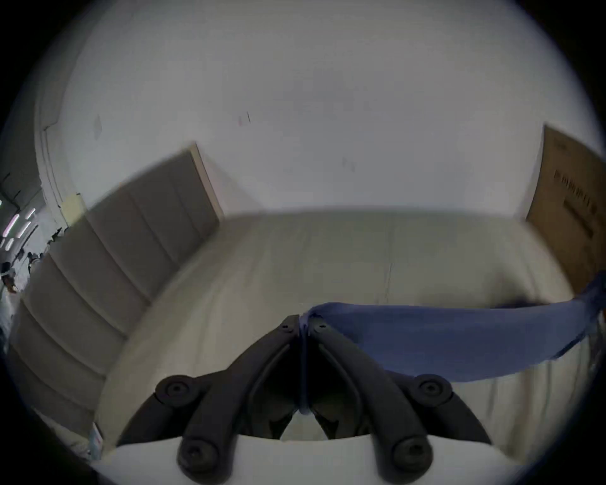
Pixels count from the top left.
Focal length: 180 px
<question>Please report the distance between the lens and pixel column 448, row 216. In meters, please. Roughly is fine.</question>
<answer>0.44</answer>
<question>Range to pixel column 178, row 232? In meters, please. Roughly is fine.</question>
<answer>0.55</answer>
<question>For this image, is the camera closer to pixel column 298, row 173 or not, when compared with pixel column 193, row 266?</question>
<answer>No</answer>
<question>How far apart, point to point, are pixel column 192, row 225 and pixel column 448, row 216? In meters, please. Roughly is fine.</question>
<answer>0.91</answer>
